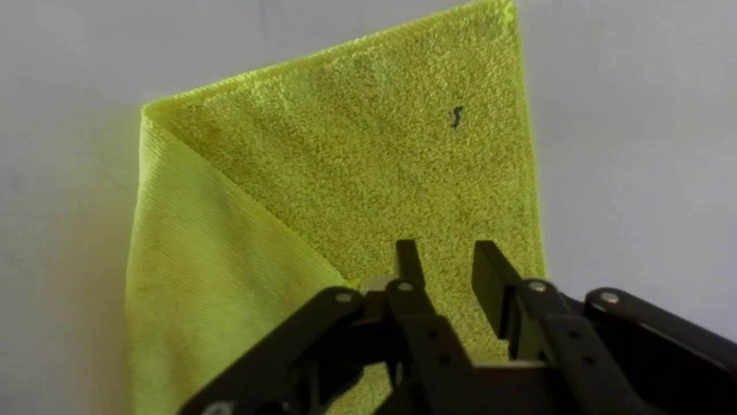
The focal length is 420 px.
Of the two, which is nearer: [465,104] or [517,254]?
[465,104]

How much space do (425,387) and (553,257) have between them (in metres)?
0.163

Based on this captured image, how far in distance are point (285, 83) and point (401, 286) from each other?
0.114 meters

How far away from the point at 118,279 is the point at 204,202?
0.078 metres

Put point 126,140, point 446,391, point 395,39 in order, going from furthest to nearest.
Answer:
point 126,140 > point 395,39 > point 446,391

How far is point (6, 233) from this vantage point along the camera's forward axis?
22.6 centimetres

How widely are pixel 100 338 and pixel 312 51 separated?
202mm

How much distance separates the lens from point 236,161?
0.205 metres

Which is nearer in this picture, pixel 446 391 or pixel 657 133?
pixel 446 391

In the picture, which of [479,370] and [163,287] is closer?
[479,370]

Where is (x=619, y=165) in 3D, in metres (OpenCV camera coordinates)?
(0.120, -0.022, 0.204)

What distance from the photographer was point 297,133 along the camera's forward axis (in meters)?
0.199

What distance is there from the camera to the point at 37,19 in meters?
0.193

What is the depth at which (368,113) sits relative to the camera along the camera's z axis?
0.648 feet

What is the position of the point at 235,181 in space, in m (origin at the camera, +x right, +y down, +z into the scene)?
(-0.068, -0.014, 0.211)

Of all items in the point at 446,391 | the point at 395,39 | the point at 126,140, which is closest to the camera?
the point at 446,391

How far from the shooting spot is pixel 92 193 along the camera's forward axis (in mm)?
218

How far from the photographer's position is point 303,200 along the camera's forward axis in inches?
8.29

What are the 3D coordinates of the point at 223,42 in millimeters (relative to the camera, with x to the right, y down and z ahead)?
(-68, -77, 194)

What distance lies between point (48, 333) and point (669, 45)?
0.354 metres

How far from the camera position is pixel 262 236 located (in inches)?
8.42

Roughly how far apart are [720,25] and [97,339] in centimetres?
35.2

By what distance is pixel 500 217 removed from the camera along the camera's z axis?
21.0 centimetres
